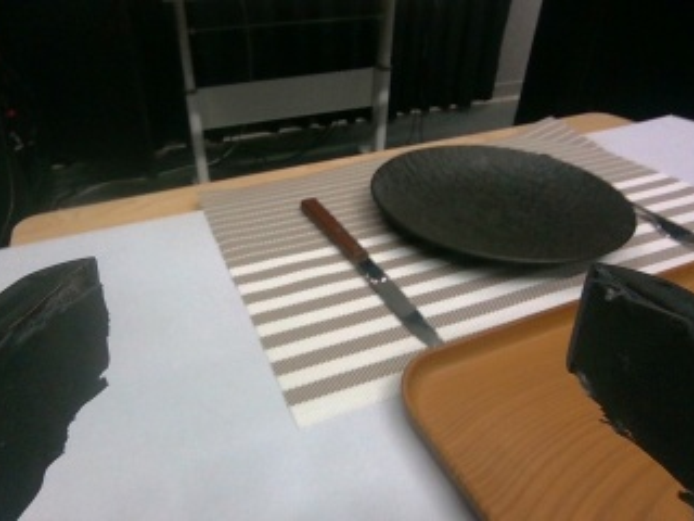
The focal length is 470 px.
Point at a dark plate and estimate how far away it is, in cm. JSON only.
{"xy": [495, 202], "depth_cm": 41.3}
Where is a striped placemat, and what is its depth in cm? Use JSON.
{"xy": [339, 344], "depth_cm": 28.9}
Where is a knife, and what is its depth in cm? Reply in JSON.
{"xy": [395, 300], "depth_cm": 31.9}
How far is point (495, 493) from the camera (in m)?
0.205
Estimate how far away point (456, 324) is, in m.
0.300
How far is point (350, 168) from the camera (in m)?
0.507
